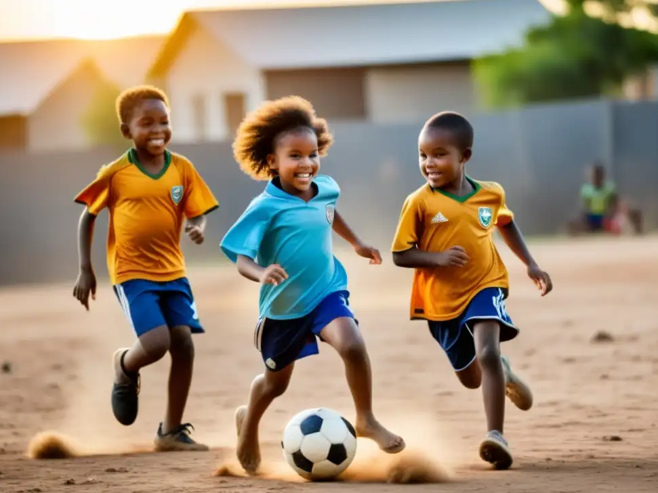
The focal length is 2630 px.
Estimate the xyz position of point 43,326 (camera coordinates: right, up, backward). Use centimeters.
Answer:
(-307, -86, -2828)

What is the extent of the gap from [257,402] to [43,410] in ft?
18.8

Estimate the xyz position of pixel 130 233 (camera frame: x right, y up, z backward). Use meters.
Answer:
(-0.99, 0.06, -13.12)

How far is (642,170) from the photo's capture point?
162 feet

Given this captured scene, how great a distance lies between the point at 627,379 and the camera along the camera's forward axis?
16.6 metres

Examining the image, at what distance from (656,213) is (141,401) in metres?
32.6

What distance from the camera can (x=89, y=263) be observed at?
13.1m

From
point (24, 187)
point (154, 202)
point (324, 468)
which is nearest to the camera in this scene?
point (324, 468)

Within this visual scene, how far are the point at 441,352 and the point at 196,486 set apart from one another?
972 centimetres

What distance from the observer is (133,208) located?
1316cm

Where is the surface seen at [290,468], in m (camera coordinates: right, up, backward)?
(-0.17, -0.99, -11.73)

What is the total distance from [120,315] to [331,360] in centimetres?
953

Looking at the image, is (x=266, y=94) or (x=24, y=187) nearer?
(x=24, y=187)

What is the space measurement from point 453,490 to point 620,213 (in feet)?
120

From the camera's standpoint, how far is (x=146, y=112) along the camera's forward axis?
43.1 feet

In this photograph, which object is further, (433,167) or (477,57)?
(477,57)

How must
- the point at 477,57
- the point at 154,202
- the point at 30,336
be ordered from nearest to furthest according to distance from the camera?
the point at 154,202
the point at 30,336
the point at 477,57

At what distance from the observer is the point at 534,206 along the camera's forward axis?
4954cm

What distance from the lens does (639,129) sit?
4967cm

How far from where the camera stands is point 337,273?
453 inches

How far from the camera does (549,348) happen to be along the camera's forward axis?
20111 mm

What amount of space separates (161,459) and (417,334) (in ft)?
34.6

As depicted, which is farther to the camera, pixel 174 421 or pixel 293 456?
pixel 174 421
